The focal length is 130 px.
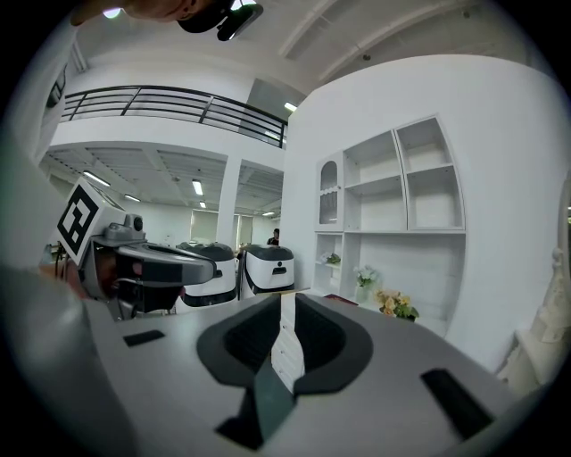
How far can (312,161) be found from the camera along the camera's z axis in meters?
1.653

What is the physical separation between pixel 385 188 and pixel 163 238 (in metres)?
7.426

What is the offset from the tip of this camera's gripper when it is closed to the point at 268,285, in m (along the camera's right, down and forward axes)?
(-0.192, 0.542, 1.194)

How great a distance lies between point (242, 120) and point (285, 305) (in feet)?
10.097

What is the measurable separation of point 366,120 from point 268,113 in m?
2.367

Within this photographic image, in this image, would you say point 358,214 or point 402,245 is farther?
point 358,214

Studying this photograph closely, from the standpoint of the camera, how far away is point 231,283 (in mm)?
1169

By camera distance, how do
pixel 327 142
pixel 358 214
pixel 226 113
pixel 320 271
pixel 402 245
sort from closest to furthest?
pixel 402 245, pixel 358 214, pixel 320 271, pixel 327 142, pixel 226 113

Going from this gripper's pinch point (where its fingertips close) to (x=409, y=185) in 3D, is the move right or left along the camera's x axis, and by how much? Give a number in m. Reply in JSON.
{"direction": "right", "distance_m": 0.685}

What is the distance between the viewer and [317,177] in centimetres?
117.9

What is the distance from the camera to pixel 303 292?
1.050m

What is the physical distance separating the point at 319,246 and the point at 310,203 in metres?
0.688

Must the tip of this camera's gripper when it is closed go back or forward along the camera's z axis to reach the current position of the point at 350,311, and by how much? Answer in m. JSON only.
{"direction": "back", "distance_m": 0.036}

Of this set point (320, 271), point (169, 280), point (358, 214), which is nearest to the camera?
point (169, 280)

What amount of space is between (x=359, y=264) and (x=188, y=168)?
3.764m

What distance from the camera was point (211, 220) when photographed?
18.231ft

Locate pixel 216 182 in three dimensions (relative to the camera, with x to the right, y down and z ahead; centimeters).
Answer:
(-199.6, -124.2, 341.6)

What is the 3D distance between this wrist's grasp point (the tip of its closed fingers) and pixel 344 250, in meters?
0.907

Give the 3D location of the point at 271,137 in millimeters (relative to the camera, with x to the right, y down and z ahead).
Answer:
(-327, -1824, 2457)

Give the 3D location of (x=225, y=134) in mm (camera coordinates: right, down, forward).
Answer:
(-1016, -1509, 1827)

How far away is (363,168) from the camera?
103.0cm

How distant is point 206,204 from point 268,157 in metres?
4.146

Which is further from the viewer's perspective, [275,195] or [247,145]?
[275,195]

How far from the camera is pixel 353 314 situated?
67 millimetres

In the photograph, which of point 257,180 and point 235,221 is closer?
point 257,180

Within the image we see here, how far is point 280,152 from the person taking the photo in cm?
236.0

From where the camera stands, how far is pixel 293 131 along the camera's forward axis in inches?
86.34
